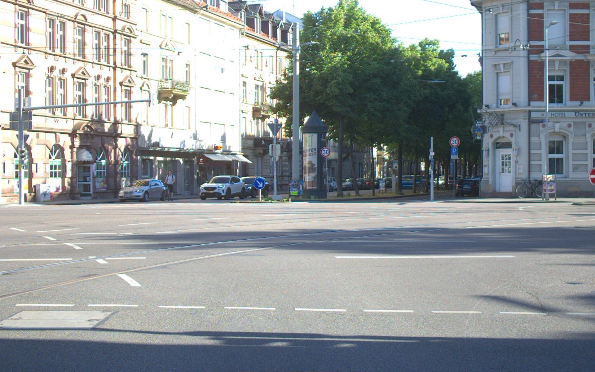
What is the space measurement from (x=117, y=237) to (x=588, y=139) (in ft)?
135

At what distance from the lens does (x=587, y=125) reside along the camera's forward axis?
2264 inches

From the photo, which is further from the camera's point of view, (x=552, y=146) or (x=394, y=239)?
(x=552, y=146)

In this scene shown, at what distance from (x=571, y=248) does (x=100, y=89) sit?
180ft

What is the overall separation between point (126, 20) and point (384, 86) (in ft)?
61.6

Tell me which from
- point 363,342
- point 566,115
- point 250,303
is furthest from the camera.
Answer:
point 566,115

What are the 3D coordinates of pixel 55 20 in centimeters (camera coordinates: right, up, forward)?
(-1462, 973, 6449)

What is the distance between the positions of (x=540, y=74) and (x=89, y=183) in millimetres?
30058

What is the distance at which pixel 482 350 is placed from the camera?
885cm

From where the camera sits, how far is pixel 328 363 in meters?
8.03

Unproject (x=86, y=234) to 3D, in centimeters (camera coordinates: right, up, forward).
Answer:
(-446, -110, 2266)

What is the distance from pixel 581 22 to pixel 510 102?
5.66 m

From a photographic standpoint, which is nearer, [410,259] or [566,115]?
[410,259]

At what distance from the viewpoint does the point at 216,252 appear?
17405 mm

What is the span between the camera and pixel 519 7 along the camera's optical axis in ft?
191

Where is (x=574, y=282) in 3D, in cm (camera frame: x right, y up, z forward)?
(364, -130, 1387)

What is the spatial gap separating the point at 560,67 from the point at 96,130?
2957cm

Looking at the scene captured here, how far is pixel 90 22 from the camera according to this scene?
2704 inches

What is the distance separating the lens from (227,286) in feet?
42.3

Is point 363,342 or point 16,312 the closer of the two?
point 363,342

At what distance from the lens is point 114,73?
7212 cm

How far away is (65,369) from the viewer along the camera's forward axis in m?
7.64

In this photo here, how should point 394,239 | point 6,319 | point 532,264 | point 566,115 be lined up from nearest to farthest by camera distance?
point 6,319 < point 532,264 < point 394,239 < point 566,115
